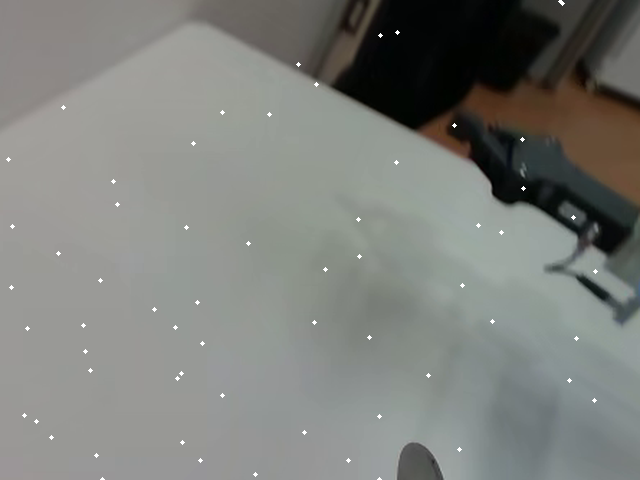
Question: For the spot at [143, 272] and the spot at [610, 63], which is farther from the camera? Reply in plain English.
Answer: Looking at the spot at [143, 272] and the spot at [610, 63], the one further back is the spot at [610, 63].

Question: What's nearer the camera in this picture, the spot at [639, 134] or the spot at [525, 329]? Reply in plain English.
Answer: Of the spot at [639, 134] and the spot at [525, 329], the one in front from the camera's view is the spot at [525, 329].

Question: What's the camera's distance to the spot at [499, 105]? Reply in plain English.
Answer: The spot at [499, 105] appears at a camera distance of 10.5 feet.

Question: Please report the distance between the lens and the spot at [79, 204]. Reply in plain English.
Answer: In camera coordinates, the spot at [79, 204] has a depth of 1.9 feet.

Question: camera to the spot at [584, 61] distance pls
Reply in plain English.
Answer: The z-distance from the camera to the spot at [584, 61] is 11.3 feet.

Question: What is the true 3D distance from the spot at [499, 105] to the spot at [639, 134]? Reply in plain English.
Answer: As the crow flies, the spot at [499, 105] to the spot at [639, 134] is 2.2 feet.

